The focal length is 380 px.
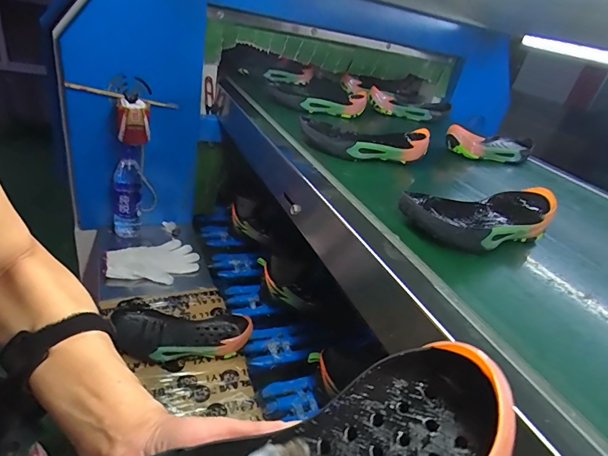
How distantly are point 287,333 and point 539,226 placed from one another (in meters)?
0.528

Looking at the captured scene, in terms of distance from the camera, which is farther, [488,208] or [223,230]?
[223,230]

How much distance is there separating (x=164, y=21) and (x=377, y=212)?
2.234 feet

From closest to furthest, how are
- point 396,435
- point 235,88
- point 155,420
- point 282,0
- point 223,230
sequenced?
point 396,435, point 155,420, point 282,0, point 235,88, point 223,230

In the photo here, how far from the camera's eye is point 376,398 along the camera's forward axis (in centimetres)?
23.3

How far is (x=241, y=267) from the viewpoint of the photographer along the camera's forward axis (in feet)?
3.301

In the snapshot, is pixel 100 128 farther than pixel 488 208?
Yes

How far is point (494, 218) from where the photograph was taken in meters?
0.536

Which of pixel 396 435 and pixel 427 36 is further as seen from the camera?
pixel 427 36

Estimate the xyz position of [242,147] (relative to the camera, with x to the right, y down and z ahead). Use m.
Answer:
(-0.128, -0.168, 0.798)

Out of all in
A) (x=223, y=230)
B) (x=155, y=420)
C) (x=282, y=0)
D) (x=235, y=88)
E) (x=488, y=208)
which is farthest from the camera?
(x=223, y=230)

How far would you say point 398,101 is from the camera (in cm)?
110.4

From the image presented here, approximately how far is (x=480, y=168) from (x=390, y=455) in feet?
2.285

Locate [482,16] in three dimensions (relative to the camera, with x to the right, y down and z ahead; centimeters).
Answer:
(46.4, -55.1, 100.0)

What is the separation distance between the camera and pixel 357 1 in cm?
85.5

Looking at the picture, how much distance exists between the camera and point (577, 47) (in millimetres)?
835

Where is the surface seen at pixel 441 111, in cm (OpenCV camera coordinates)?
(36.7, -31.1, 102.9)

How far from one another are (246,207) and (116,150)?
348 millimetres

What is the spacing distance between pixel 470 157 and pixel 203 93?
0.645 m

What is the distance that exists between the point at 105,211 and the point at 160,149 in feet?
0.718

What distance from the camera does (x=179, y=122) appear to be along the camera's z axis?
3.199 ft

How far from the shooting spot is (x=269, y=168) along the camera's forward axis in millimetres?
666

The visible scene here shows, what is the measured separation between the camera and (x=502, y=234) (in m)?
0.484
